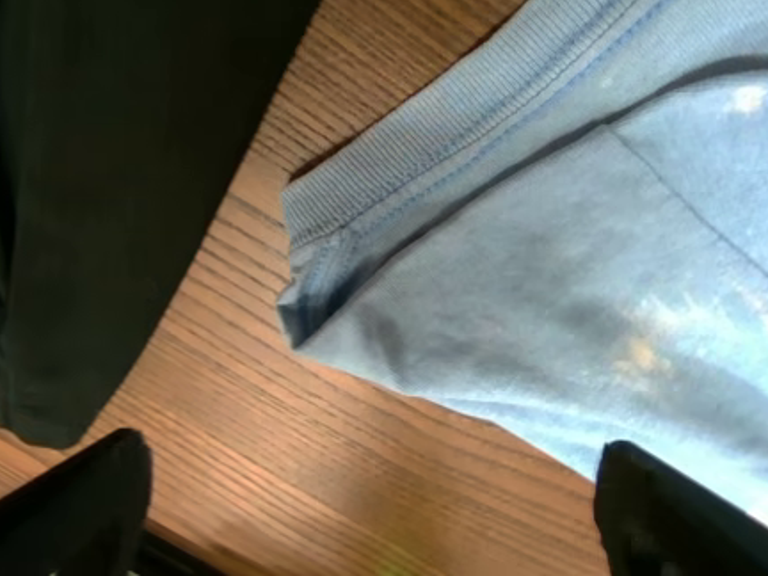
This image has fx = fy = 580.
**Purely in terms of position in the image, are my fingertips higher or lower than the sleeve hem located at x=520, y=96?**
Lower.

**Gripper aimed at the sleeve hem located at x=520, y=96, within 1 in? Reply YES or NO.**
NO.

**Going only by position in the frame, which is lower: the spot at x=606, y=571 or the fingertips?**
The spot at x=606, y=571.

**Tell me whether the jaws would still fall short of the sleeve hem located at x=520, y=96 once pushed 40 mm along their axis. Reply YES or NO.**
YES.

